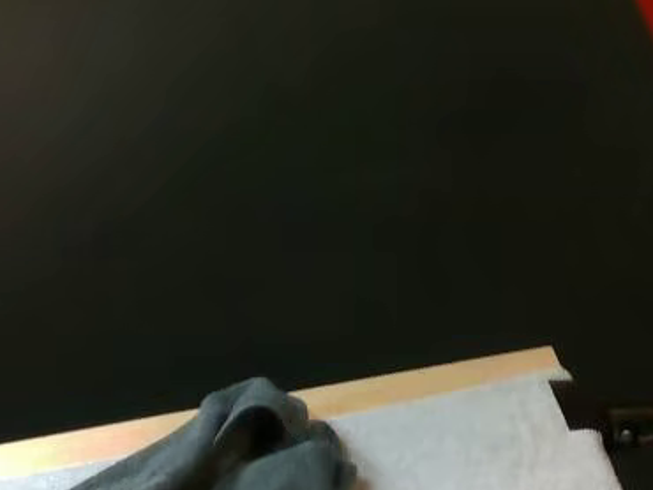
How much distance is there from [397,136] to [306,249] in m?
0.174

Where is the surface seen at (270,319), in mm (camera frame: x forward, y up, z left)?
(1320, -92, 69)

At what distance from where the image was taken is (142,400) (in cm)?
137.4

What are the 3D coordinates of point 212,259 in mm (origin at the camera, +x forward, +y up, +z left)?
(1297, -18, 137)

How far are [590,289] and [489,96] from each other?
10.43 inches

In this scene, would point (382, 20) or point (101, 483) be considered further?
point (382, 20)

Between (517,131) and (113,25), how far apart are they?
1.523ft

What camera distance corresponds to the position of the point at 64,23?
122.0 centimetres

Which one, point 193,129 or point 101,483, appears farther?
point 193,129

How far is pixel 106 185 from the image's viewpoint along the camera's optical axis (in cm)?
127.8

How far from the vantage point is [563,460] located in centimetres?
69.1

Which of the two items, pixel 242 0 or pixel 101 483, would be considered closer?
pixel 101 483

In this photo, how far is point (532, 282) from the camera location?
4.203 ft

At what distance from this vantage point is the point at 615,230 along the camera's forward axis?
125.6 cm

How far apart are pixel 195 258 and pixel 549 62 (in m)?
0.469

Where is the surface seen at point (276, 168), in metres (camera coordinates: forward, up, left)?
(1.254, 0.089, 0.058)

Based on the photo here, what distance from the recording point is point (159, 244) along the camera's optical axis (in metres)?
1.295

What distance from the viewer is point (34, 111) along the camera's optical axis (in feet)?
4.122

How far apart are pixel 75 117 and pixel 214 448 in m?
0.640

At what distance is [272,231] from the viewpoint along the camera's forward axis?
1280mm

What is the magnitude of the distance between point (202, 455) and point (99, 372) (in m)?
0.685
